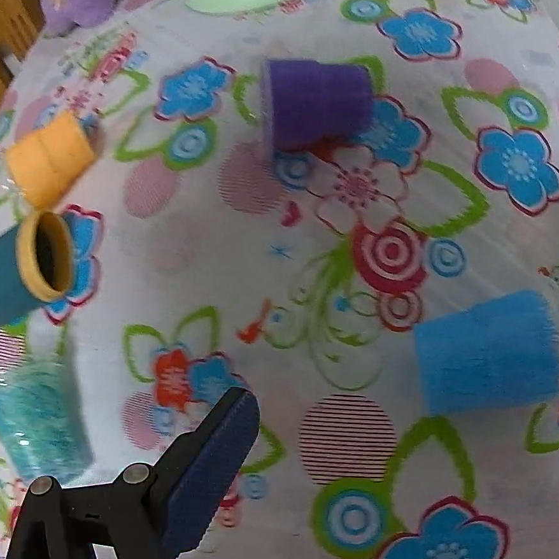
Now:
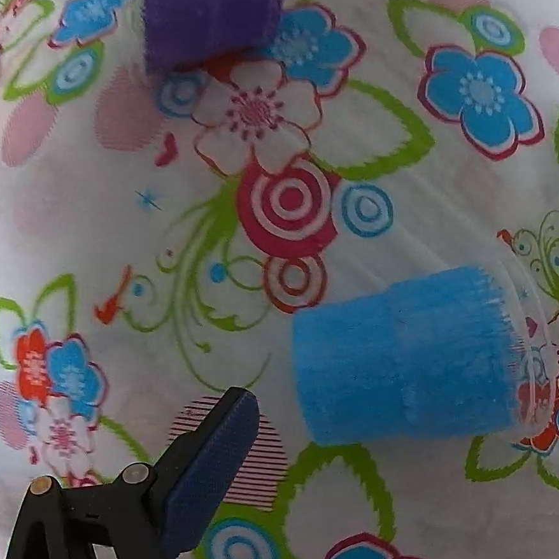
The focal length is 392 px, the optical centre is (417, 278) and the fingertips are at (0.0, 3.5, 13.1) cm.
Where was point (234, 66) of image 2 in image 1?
[334, 150]
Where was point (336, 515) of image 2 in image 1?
[430, 483]
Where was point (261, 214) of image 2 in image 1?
[371, 262]
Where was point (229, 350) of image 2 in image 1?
[353, 360]
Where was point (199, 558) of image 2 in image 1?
[317, 526]
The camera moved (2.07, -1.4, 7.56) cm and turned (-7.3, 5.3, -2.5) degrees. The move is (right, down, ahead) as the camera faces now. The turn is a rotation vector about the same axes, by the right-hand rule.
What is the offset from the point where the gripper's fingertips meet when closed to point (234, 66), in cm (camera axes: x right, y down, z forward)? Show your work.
In image 1: (334, 150)
Lens distortion: too large to triangulate
Estimated depth ≈ 17.7 cm
Right of the camera ≈ -10.1 cm
Down from the camera ≈ -11.8 cm
From the fingertips = (right, down, depth) − fingertips = (-10.1, -11.8, 17.7) − (0.0, 3.5, 13.1) = (-10.1, -15.3, 4.6) cm
Between the fingers? no
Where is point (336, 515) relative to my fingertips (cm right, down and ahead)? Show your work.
In image 1: (430, 483)
Lens distortion: too large to triangulate
Estimated depth ≈ 15.6 cm
Right of the camera ≈ -3.8 cm
Down from the camera ≈ 11.0 cm
From the fingertips = (right, down, depth) − fingertips = (-3.8, 11.0, 15.6) − (0.0, 3.5, 13.1) = (-3.8, 7.5, 2.5) cm
Between the fingers? no
